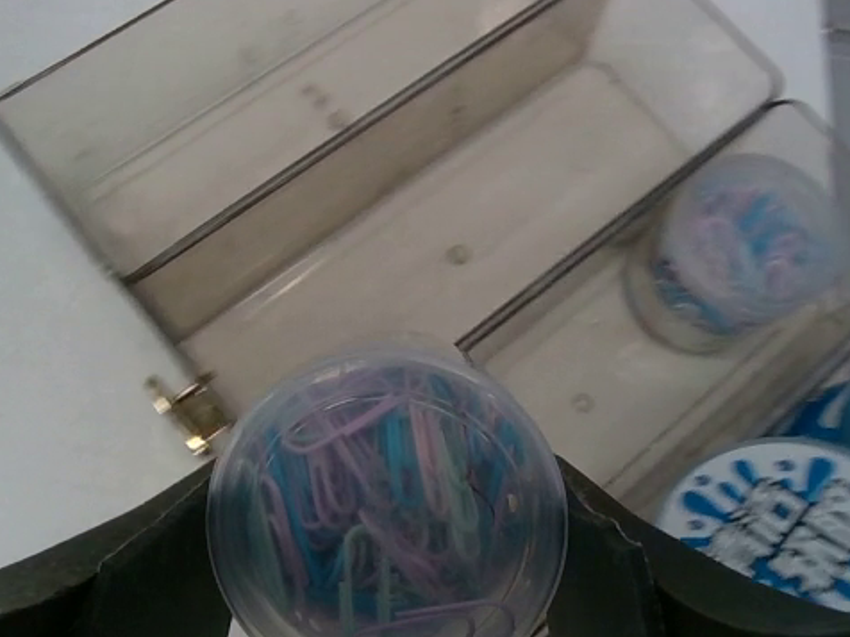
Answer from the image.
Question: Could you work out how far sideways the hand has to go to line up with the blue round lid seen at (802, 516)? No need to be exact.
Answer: right by 10 centimeters

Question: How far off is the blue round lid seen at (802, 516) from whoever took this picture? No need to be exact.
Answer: 18 centimeters

